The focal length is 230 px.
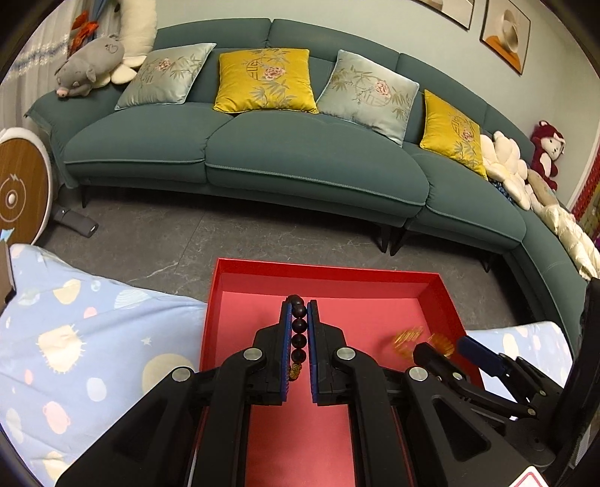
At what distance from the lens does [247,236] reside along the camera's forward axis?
0.85m

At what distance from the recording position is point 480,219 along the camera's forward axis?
0.69 metres

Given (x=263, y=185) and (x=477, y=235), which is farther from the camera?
(x=477, y=235)

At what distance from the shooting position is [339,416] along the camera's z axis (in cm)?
15.8

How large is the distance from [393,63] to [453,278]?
3.833 feet

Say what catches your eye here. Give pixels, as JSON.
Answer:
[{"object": "dark beaded bracelet", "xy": [299, 335]}]

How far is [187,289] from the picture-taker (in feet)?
2.12

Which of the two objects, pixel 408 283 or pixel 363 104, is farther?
pixel 363 104

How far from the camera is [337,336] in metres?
0.09

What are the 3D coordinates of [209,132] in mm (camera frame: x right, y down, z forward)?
(-279, -364, 602)

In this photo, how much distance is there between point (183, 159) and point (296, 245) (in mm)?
499

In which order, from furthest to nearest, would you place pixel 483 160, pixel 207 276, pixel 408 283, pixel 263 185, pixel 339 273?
pixel 483 160, pixel 207 276, pixel 263 185, pixel 408 283, pixel 339 273

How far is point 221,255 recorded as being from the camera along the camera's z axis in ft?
2.50

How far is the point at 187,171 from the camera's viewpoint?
60.5 centimetres

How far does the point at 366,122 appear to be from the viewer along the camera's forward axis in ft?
2.79

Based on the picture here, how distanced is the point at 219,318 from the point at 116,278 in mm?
672

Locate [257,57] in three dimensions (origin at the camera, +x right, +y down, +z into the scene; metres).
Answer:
(-0.190, -0.839, 0.728)

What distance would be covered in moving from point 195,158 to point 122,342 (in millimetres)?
572
